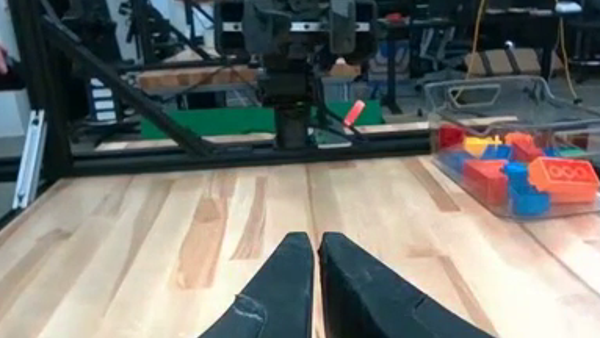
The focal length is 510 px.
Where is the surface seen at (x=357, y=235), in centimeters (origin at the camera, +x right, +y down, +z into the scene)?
(6.0, 7.0, 54.0)

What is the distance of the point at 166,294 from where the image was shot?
0.448 m

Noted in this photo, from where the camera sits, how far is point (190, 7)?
2.696m

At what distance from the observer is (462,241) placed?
1.686 ft

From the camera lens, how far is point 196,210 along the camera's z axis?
0.622 metres

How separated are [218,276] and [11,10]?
1.631 ft

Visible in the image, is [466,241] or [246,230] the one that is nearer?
[466,241]

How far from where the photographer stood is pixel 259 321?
0.067 m

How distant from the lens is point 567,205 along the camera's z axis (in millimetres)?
562

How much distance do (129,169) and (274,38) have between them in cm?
36.4

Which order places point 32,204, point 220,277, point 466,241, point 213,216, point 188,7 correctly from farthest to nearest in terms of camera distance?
point 188,7 → point 32,204 → point 213,216 → point 466,241 → point 220,277

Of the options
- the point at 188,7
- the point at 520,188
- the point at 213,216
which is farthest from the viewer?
the point at 188,7

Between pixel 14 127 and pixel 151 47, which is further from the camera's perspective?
pixel 14 127

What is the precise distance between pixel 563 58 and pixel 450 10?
120.5 centimetres

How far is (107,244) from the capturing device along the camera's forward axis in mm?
544

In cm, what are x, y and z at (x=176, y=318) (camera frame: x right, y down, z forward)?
(-10.2, 12.3, 41.4)

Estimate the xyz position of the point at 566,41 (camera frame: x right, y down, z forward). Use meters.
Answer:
(2.446, -1.175, 4.792)

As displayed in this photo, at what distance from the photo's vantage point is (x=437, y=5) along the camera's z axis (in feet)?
14.291

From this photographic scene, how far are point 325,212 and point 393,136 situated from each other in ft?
0.906

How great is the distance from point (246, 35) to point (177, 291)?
283 millimetres

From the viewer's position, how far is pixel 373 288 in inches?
3.09

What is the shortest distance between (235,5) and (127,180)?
1.080 ft

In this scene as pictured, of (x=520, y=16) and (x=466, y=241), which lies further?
(x=520, y=16)
